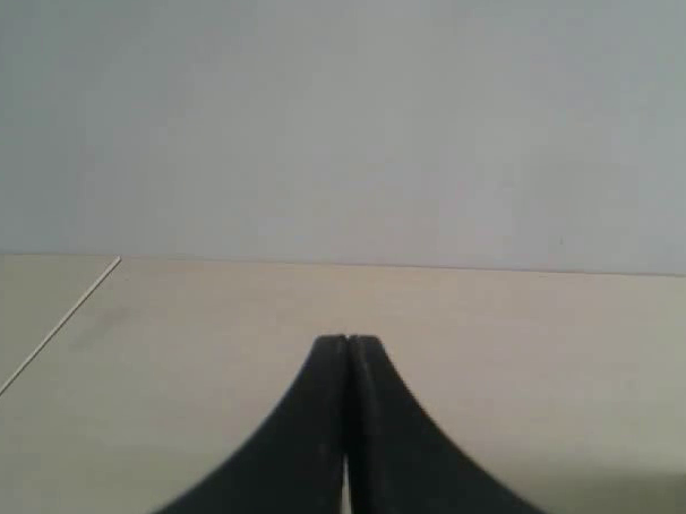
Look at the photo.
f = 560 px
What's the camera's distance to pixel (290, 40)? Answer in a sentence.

It's roughly 622 mm from the lens.

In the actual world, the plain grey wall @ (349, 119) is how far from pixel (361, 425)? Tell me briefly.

Around 608 mm, point to point.

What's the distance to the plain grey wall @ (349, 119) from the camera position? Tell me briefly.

665 mm, roughly.

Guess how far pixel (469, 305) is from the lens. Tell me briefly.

684 mm or so.

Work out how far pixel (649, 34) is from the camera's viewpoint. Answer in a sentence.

It's 594 mm away.

